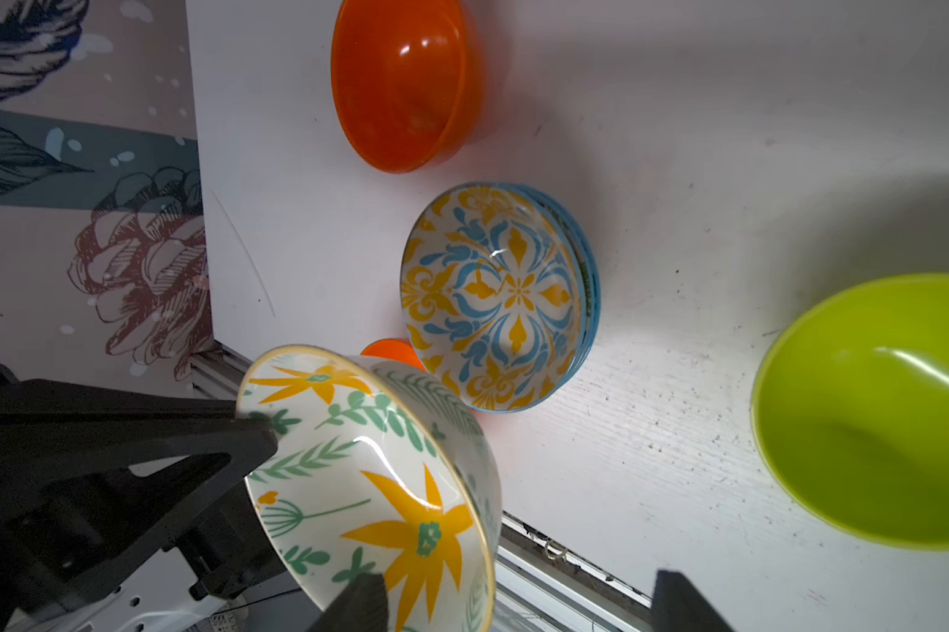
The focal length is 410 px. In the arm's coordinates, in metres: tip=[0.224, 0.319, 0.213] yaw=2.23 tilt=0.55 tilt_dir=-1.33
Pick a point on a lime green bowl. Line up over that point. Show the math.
Lime green bowl: pixel (927, 413)
Spot straight below the gripper: (674, 374)
Error right in the image ≈ 0.118 m
Error up in the image ≈ 0.002 m
Image right, in the arm's axes = (cos(yaw), sin(yaw)) = (cos(2.23), sin(2.23)) = (-0.612, 0.790)
Image up, in the arm's axes = (-sin(yaw), cos(yaw)) = (-0.790, -0.612)
Move = error right × image right + error up × image up = 0.118 × (-0.612, 0.790) + 0.002 × (-0.790, -0.612) = (-0.074, 0.092) m
Goal = tip + move = (0.224, 0.319) + (-0.074, 0.092) = (0.150, 0.411) m
Length of the move = √((-0.074)² + 0.092²) = 0.118 m
Lined up before the move (within 0.02 m)? 0.118 ≥ 0.02, so no
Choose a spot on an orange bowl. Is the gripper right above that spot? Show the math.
Orange bowl: pixel (408, 68)
Spot straight below the gripper: (674, 374)
Error right in the image ≈ -0.187 m
Error up in the image ≈ 0.185 m
Image right, in the arm's axes = (cos(yaw), sin(yaw)) = (cos(2.23), sin(2.23)) = (-0.612, 0.790)
Image up, in the arm's axes = (-sin(yaw), cos(yaw)) = (-0.790, -0.612)
Move = error right × image right + error up × image up = -0.187 × (-0.612, 0.790) + 0.185 × (-0.790, -0.612) = (-0.032, -0.261) m
Goal = tip + move = (0.224, 0.319) + (-0.032, -0.261) = (0.192, 0.058) m
Length of the move = √((-0.032)² + (-0.261)²) = 0.263 m
Lined up (within 0.02 m)? 0.263 ≥ 0.02, so no
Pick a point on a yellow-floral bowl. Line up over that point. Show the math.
Yellow-floral bowl: pixel (375, 492)
Spot straight below the gripper: (674, 374)
Error right in the image ≈ -0.101 m
Error up in the image ≈ -0.029 m
Image right, in the arm's axes = (cos(yaw), sin(yaw)) = (cos(2.23), sin(2.23)) = (-0.612, 0.790)
Image up, in the arm's axes = (-sin(yaw), cos(yaw)) = (-0.790, -0.612)
Move = error right × image right + error up × image up = -0.101 × (-0.612, 0.790) + (-0.029) × (-0.790, -0.612) = (0.085, -0.062) m
Goal = tip + move = (0.224, 0.319) + (0.085, -0.062) = (0.309, 0.257) m
Length of the move = √(0.085² + (-0.062)²) = 0.105 m
Lined up before the move (within 0.02 m)? 0.105 ≥ 0.02, so no
